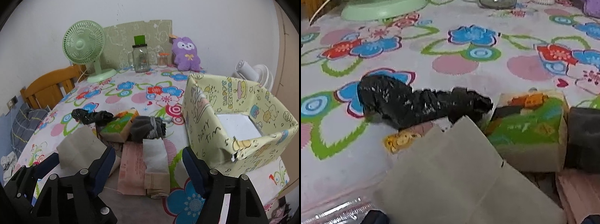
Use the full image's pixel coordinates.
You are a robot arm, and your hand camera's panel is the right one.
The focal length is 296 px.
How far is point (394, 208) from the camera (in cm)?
11.3
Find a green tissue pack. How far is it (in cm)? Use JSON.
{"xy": [526, 132], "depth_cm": 19.1}
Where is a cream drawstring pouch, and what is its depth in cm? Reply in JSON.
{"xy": [474, 212], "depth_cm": 12.7}
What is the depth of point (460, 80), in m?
0.298
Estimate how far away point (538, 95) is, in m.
0.224
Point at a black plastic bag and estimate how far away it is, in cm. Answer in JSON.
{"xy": [421, 100], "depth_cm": 22.1}
